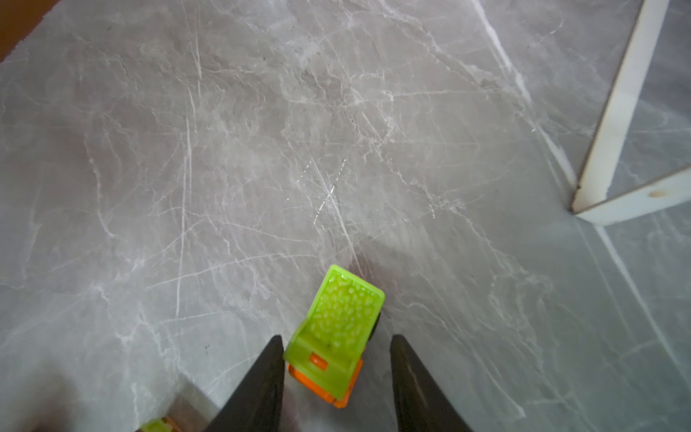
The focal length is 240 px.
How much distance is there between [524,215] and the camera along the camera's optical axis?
123 mm

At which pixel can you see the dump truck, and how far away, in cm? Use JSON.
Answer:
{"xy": [337, 333], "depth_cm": 9.3}

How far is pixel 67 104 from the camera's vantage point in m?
0.186

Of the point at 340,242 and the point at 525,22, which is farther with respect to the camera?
the point at 525,22

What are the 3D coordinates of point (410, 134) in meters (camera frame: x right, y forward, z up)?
(0.043, 0.143, 0.041)

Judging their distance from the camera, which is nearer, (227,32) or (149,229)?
(149,229)

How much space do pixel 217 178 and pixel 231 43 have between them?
0.338 feet

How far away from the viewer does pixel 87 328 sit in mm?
136

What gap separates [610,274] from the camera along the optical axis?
0.112 metres

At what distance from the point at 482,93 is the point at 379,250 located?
0.108 metres

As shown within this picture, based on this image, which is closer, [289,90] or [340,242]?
[340,242]

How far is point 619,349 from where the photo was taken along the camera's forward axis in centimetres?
10.4

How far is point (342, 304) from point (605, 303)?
0.120 m

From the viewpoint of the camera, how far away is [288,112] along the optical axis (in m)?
0.158

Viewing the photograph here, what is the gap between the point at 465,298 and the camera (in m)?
0.117

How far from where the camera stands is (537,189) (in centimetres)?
12.6

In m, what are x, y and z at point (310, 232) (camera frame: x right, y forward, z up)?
(-0.015, 0.135, -0.013)

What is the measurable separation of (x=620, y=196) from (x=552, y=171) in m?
0.035
